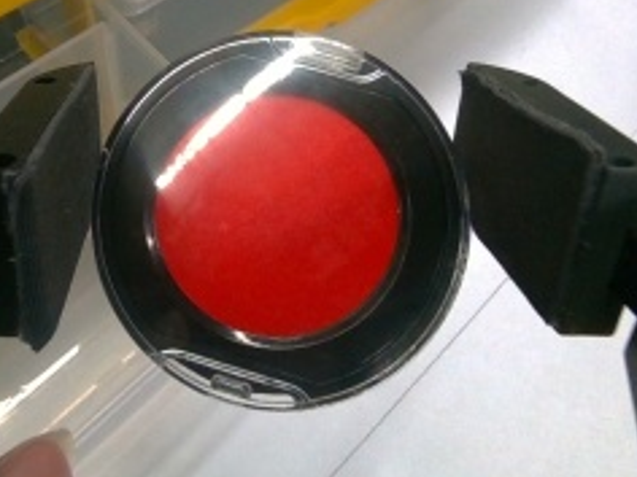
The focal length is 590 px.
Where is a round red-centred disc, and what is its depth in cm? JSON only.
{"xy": [282, 219], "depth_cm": 8.5}
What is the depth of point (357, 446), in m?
0.210
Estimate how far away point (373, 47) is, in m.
0.301
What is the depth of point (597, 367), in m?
0.232
